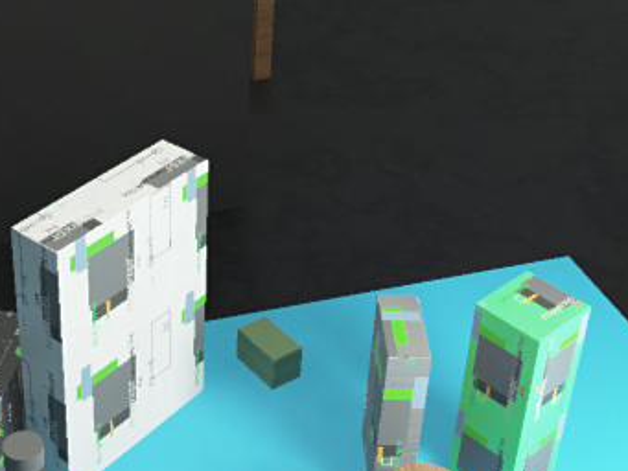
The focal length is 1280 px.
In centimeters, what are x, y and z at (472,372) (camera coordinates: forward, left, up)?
(118.5, -14.3, -12.4)

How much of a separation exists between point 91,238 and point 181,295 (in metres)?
0.176

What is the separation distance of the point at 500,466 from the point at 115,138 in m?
1.696

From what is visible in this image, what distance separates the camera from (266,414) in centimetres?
131.7

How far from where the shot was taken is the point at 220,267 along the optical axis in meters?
2.774

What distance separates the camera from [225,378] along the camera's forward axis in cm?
135.8

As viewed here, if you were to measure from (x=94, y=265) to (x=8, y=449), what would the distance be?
0.213 meters

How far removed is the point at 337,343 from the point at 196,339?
0.639 ft

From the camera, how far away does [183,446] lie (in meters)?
1.272

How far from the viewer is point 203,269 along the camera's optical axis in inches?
49.12

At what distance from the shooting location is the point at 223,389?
1.344 metres

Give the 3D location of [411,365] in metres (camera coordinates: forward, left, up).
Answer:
(1.138, -0.085, -0.113)

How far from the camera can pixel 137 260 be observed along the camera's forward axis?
3.761 ft

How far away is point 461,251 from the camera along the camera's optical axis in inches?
113.57
